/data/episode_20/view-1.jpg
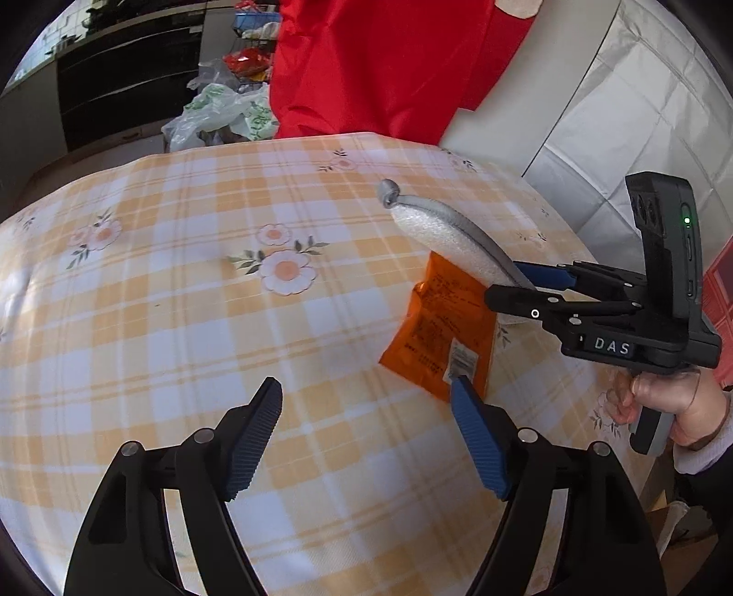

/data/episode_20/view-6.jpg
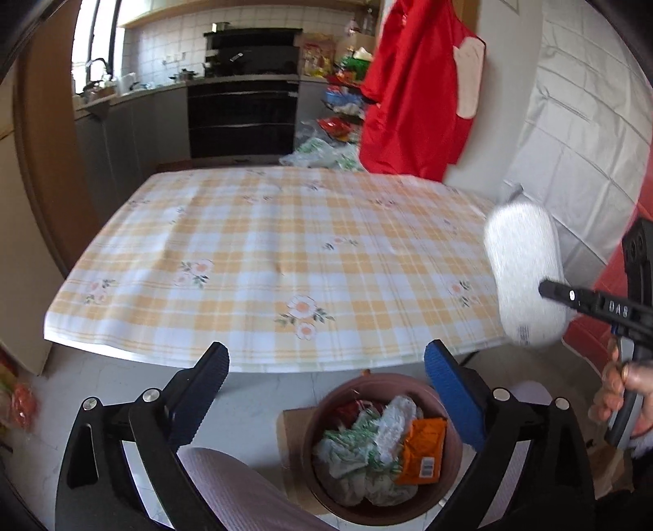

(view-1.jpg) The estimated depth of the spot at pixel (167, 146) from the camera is 699 mm.
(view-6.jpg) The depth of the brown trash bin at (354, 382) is 371 mm.
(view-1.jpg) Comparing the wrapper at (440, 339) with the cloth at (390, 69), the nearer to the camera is the wrapper.
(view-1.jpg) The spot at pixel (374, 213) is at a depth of 253 mm.
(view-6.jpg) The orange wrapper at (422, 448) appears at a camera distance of 300 mm.
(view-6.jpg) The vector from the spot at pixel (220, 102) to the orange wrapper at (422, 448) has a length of 2250 mm.
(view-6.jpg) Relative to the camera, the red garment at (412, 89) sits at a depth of 547 mm.
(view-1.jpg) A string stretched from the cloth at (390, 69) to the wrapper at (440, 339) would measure 319 mm.
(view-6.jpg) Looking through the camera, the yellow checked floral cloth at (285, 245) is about 424 mm away.
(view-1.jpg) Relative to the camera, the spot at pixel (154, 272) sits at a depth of 158 mm.
